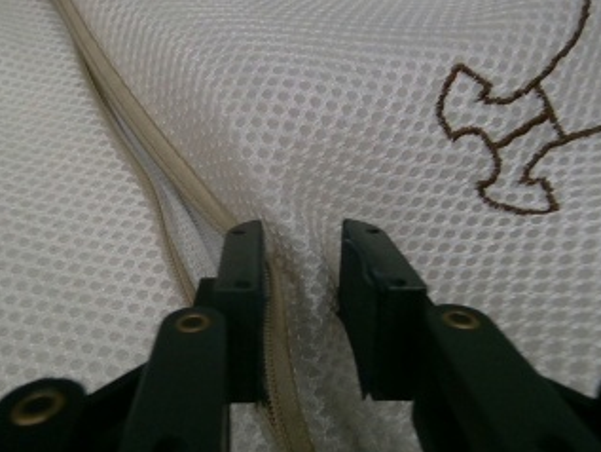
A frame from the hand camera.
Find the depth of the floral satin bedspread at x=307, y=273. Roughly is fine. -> I don't see the floral satin bedspread anywhere in the frame.
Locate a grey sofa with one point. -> No grey sofa in view, so I can't say.
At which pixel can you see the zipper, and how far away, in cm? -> x=124, y=113, 14 cm
